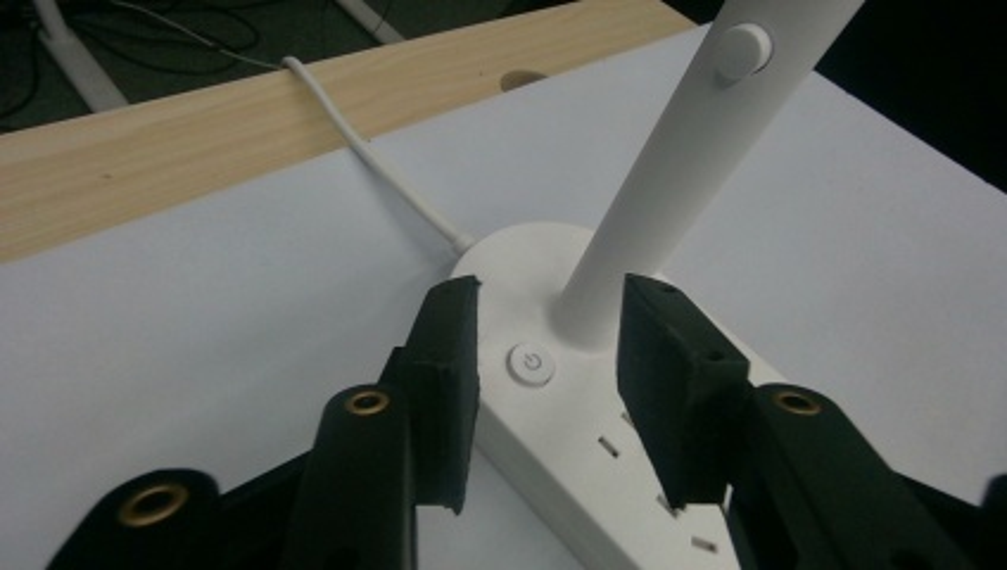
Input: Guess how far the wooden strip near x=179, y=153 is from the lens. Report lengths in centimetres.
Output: approximately 26.1 cm
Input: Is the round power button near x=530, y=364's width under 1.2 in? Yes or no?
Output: yes
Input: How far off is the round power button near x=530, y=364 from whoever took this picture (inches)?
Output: approximately 6.8 in
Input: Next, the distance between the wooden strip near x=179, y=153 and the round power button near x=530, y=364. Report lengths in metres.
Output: approximately 0.217 m
